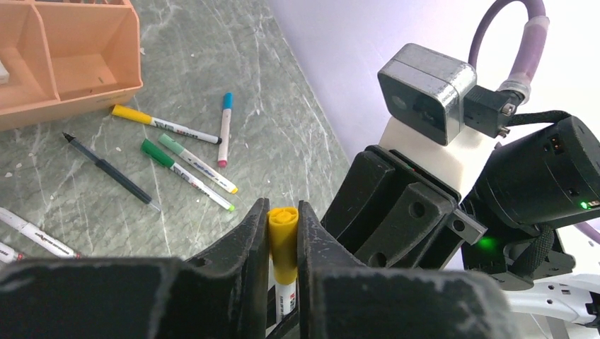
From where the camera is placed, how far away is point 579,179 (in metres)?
0.167

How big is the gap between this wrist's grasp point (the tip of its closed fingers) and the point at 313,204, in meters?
0.417

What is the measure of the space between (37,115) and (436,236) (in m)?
0.333

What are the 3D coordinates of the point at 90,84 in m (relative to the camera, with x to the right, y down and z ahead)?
(-0.226, -0.094, 0.327)

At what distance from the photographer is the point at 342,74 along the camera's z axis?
689mm

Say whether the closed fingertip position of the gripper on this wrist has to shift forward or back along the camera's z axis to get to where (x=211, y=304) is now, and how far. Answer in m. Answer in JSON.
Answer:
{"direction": "back", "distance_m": 0.102}

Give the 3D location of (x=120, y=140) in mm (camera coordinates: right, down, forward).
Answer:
(-198, -34, 336)

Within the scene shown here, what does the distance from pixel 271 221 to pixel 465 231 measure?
10.0 centimetres

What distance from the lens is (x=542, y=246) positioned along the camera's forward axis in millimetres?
218

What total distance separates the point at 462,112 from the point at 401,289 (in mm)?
137

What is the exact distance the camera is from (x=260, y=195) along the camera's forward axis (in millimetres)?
471

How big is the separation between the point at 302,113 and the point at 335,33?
0.198 meters

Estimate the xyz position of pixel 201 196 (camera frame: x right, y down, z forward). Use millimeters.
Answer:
(-126, 32, 393)

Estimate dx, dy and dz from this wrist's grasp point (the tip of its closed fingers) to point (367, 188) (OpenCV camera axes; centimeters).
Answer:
(4.3, -0.8, 1.8)

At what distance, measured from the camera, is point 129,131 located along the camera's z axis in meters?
0.347

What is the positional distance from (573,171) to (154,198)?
366 millimetres

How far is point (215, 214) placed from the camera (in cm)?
40.1

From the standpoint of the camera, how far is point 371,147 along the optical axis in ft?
0.585

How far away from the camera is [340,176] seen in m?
0.667

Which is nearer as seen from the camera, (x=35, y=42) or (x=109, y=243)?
(x=35, y=42)

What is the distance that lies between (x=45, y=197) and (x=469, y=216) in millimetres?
337

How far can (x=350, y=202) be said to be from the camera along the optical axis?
0.172 metres

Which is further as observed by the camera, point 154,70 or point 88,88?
point 154,70

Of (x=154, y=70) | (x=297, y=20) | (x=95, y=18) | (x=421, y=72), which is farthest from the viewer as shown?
(x=297, y=20)

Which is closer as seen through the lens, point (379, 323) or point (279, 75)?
point (379, 323)

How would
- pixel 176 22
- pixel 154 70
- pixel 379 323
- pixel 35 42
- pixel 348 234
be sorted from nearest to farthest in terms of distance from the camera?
pixel 379 323 < pixel 348 234 < pixel 35 42 < pixel 154 70 < pixel 176 22

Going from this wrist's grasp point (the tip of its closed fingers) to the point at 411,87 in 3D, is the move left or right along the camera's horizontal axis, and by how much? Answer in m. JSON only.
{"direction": "right", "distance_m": 0.058}
